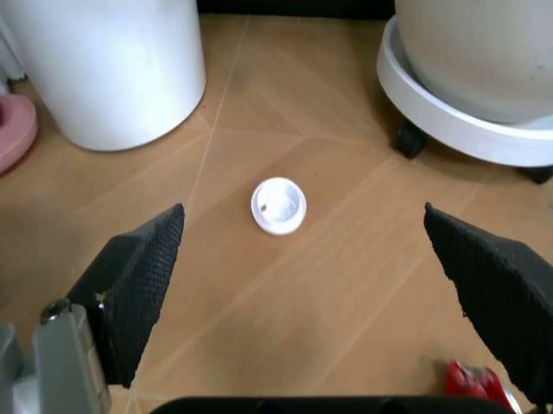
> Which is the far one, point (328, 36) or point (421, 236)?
point (328, 36)
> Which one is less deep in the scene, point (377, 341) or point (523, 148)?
point (377, 341)
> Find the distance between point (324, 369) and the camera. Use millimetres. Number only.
362
